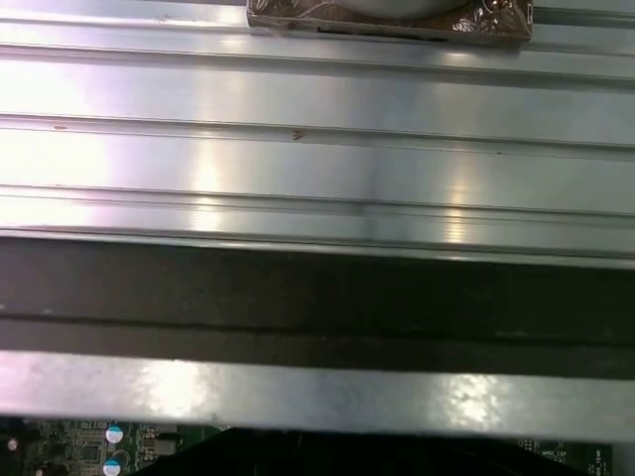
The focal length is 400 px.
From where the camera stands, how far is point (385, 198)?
224 millimetres

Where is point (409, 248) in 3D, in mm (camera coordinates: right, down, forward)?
(54, 3, 226)

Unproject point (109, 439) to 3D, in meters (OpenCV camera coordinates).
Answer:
(-0.093, 0.089, 0.176)

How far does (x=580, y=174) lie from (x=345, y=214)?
13.9 cm

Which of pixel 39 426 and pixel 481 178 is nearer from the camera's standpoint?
pixel 39 426

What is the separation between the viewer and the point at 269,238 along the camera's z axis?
223 millimetres

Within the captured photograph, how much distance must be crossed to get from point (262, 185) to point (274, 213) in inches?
0.67

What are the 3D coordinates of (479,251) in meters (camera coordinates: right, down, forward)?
(0.095, 0.005, 0.228)

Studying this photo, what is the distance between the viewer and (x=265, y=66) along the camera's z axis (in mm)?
227

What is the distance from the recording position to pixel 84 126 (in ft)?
0.72

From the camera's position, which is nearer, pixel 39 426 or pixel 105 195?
pixel 39 426

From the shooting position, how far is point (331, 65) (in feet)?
0.74

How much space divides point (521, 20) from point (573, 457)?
0.23m

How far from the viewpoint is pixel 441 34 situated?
21.9 cm

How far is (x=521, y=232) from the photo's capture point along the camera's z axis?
8.91 inches

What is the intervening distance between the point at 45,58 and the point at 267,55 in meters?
0.13

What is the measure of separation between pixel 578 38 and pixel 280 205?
0.20 m

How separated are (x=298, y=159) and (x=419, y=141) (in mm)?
70

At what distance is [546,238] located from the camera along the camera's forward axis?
227mm

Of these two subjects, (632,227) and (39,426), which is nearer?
(39,426)

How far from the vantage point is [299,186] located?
223mm
